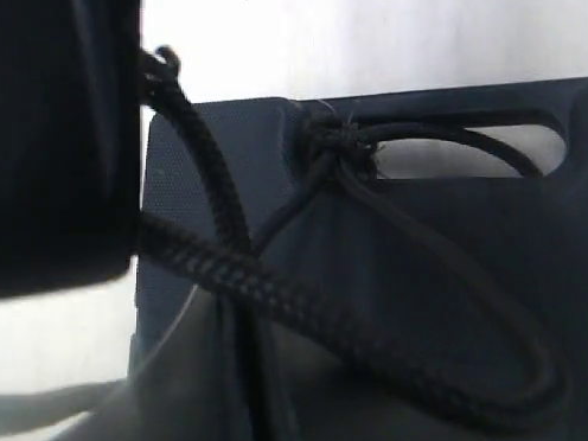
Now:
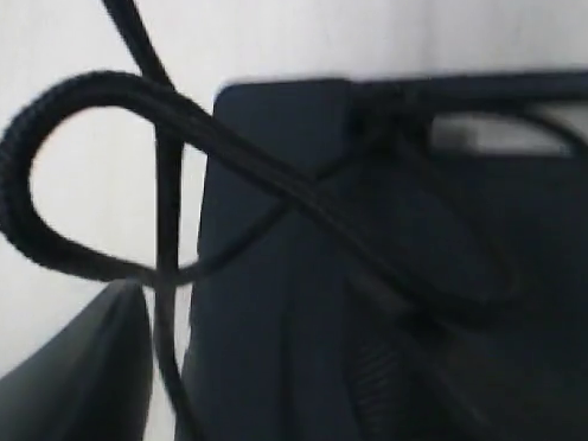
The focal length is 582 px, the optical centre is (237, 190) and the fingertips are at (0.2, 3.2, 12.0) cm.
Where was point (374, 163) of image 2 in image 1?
[321, 194]
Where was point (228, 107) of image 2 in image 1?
[161, 136]
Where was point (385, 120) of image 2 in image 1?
[330, 147]
